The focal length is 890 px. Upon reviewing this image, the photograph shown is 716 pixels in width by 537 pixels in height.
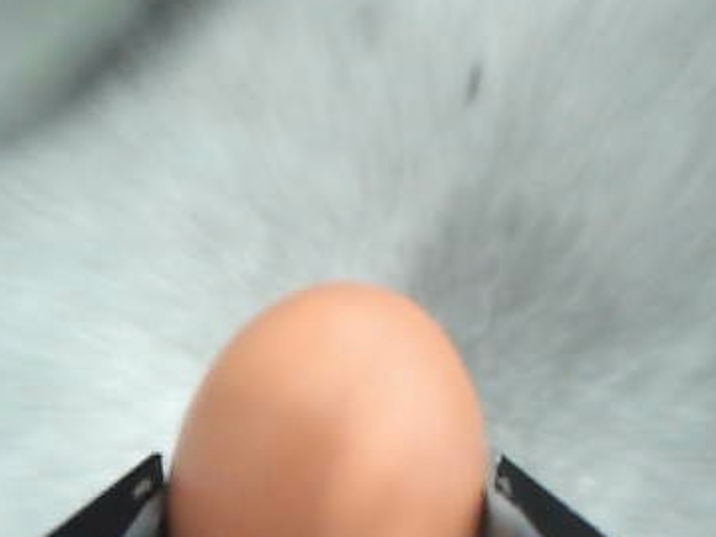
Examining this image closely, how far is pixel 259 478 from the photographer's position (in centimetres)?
10.3

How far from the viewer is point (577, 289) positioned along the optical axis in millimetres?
187

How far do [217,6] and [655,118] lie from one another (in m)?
0.093

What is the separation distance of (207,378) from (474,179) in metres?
0.089

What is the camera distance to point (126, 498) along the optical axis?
0.356 ft

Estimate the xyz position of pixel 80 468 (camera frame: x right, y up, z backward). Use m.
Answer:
(-0.062, -0.044, -0.196)

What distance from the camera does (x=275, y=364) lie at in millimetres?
110

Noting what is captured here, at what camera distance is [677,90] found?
184 mm

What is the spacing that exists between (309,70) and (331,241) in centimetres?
3.6

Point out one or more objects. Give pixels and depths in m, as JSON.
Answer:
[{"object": "egg", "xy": [325, 488], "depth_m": 0.101}]

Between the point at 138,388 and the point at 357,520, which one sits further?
the point at 138,388

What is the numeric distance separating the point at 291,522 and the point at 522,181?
0.349 ft

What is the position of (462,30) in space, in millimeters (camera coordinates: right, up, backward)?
(21, 49, -187)

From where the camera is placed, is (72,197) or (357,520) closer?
(357,520)

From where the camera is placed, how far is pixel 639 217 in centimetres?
18.5

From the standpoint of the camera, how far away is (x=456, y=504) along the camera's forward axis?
0.358ft

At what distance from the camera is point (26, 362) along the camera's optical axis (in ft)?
0.644
